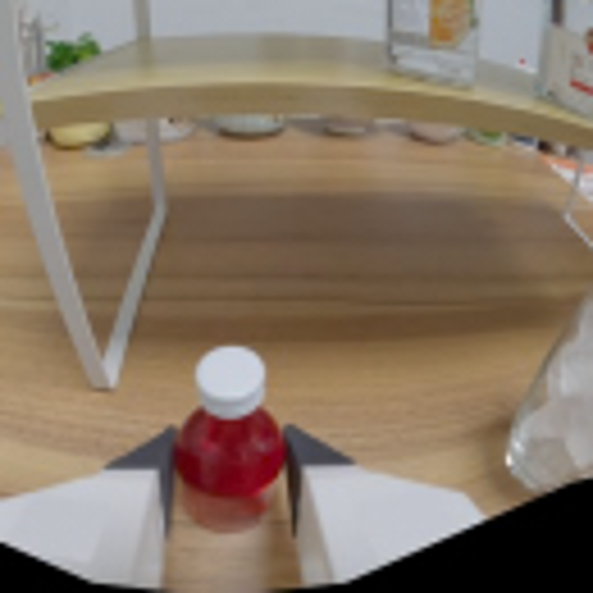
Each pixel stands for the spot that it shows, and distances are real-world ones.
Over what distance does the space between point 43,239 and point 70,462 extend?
113 mm

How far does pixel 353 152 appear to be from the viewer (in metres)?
0.491

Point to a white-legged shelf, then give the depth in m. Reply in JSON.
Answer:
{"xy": [303, 79], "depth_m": 0.109}

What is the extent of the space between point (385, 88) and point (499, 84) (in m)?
0.097

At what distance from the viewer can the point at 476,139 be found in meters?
0.580

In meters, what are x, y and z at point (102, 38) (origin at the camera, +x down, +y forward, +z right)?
(-1.212, 1.427, -0.876)

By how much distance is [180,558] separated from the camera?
13.8 cm

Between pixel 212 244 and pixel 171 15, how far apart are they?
1.719 metres

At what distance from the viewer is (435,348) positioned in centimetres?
24.6

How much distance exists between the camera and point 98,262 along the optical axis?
0.283 metres

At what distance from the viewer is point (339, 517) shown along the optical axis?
7.9 centimetres

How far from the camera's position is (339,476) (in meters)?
0.099

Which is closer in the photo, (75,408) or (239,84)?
(239,84)

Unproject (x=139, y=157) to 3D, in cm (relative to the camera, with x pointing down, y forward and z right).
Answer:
(-17.2, 44.6, -19.3)

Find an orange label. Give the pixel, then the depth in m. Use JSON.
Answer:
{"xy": [449, 6], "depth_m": 0.103}

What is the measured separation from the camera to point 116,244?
0.303 meters

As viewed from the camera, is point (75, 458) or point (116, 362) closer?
point (75, 458)

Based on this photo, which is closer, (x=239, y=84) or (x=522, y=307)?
(x=239, y=84)

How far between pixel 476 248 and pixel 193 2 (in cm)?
176.2

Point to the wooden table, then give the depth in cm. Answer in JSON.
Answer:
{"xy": [371, 326], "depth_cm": 25.8}
